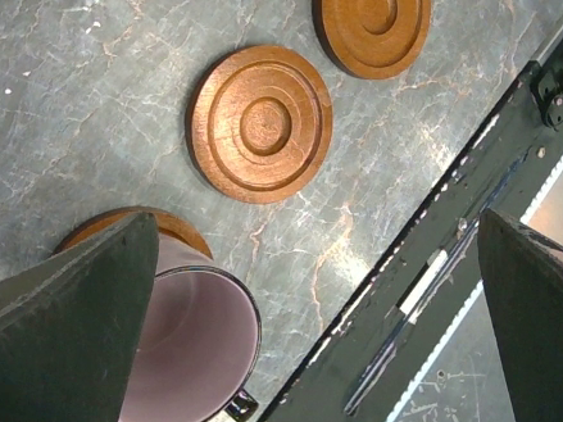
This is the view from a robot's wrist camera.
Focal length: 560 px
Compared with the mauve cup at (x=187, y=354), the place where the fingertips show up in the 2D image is higher.
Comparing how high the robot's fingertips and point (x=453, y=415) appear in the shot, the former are higher.
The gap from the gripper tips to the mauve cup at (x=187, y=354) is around 8.9 in.
